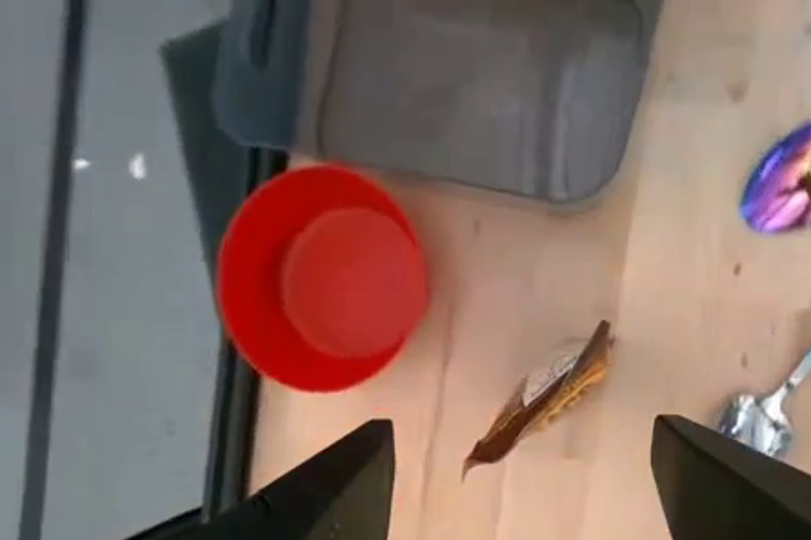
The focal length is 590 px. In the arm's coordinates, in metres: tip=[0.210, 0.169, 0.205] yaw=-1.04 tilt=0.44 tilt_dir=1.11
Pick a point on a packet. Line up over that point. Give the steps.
Packet: at (548, 386)
Where the gripper would land: (583, 374)
Gap right in the picture ≈ -0.018 m
Gap up in the picture ≈ -0.007 m
Picture right, in the arm's axes = (cos(yaw), sin(yaw)) = (cos(-1.04), sin(-1.04)) = (0.506, -0.862)
Picture up, in the arm's axes = (-sin(yaw), cos(yaw)) = (0.862, 0.506)
Move = gap right × picture right + gap up × picture up = -0.018 × (0.506, -0.862) + (-0.007) × (0.862, 0.506) = (-0.015, 0.012) m
New position = tip + move = (0.210, 0.169) + (-0.015, 0.012) = (0.195, 0.181) m
Length of the move = √((-0.015)² + 0.012²) = 0.019 m
Lined up already (within 0.02 m)? 0.019 < 0.02, so yes
